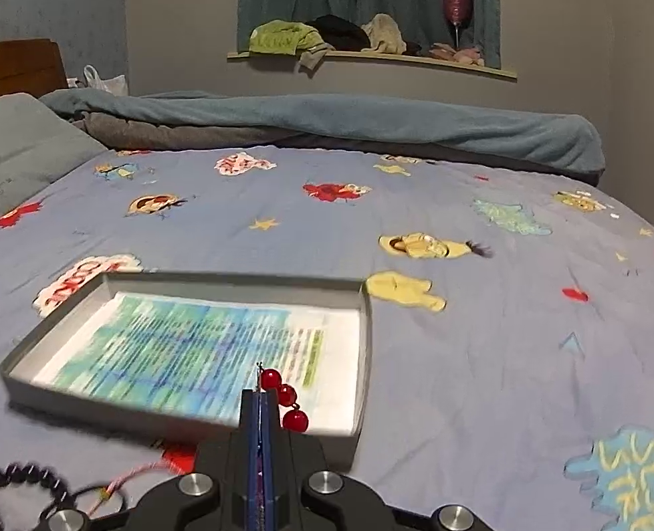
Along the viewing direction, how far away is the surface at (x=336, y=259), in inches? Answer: 20.7 inches
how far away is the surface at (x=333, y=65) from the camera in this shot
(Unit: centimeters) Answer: 210.0 centimeters
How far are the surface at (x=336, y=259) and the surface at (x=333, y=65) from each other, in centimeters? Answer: 192.2 centimeters
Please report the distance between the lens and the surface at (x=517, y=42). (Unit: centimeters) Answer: 188.7 centimeters
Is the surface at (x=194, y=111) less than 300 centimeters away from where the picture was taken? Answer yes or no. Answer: yes
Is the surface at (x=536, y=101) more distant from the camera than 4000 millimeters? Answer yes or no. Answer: no
